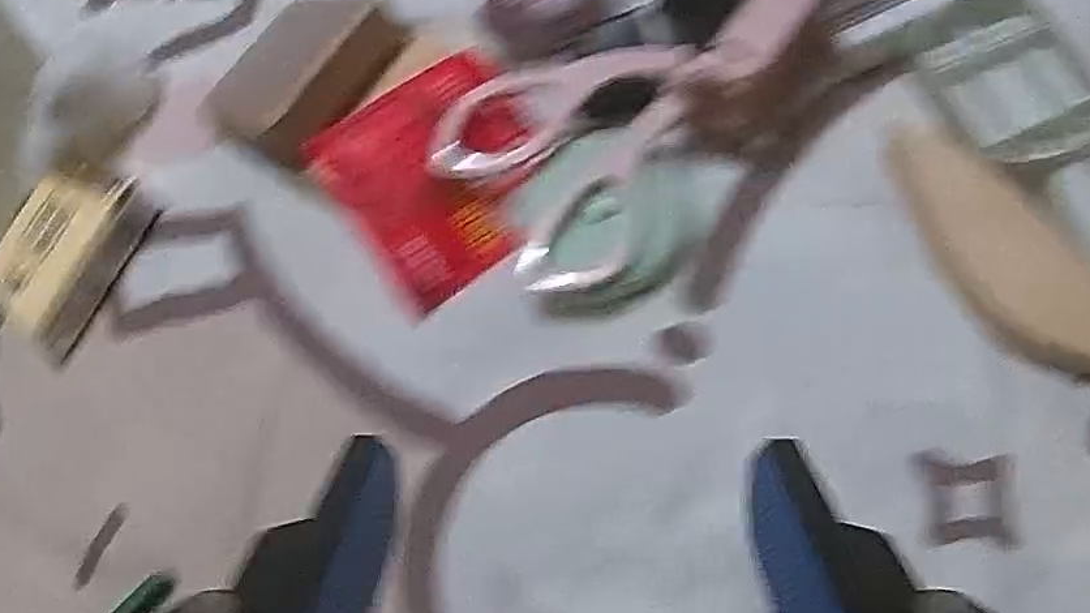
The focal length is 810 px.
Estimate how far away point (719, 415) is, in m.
0.20
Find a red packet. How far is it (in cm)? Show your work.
Position in the image: (436, 234)
Opposite edges: (382, 92), (502, 258)
Apparent size = sqrt((502 - 382)^2 + (258 - 92)^2) = 205 px
True size: about 6.1 cm
Depth = focal length * true size / apparent size = 810 * 6.1 / 205 = 24.1 cm
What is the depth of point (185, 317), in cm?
25.1
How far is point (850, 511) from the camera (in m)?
0.18
